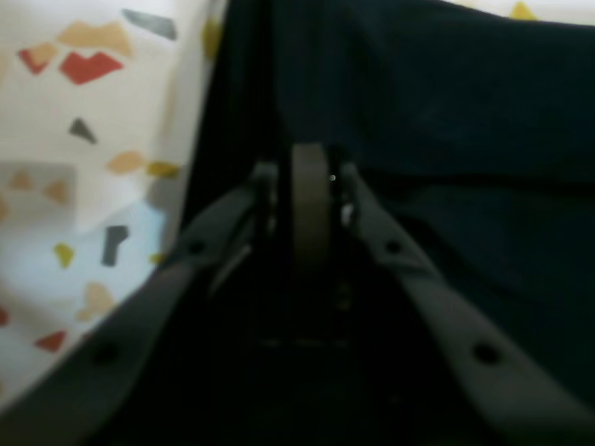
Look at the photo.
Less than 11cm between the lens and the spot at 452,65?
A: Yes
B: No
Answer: B
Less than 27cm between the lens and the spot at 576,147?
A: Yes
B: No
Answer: A
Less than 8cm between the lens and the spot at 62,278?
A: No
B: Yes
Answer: A
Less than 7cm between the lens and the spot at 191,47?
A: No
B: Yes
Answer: A
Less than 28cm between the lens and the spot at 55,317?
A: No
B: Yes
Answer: B
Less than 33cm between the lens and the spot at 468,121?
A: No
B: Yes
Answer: B
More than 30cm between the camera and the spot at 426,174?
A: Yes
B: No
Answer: B
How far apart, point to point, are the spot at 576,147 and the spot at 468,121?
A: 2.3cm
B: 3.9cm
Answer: B
